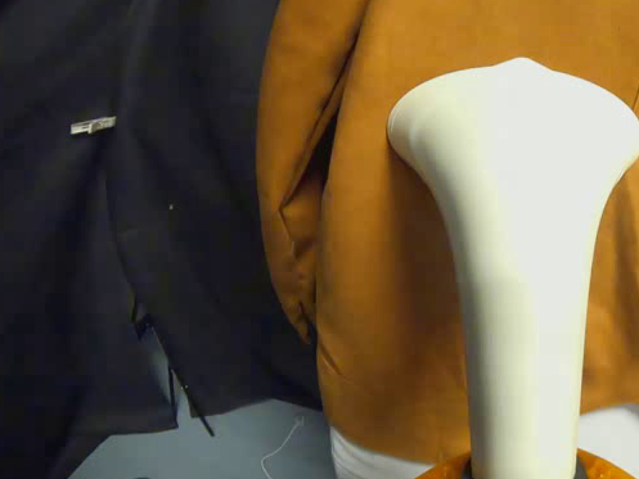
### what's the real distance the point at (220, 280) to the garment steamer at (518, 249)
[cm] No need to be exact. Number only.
81

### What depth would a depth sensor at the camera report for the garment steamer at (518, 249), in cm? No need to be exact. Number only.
10

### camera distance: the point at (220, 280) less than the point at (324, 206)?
No.

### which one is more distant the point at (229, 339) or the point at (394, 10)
point at (229, 339)

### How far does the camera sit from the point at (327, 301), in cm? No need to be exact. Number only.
22

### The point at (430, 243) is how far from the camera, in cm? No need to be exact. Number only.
19

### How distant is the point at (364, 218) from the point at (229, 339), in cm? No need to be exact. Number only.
83

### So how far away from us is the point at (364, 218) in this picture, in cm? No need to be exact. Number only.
20

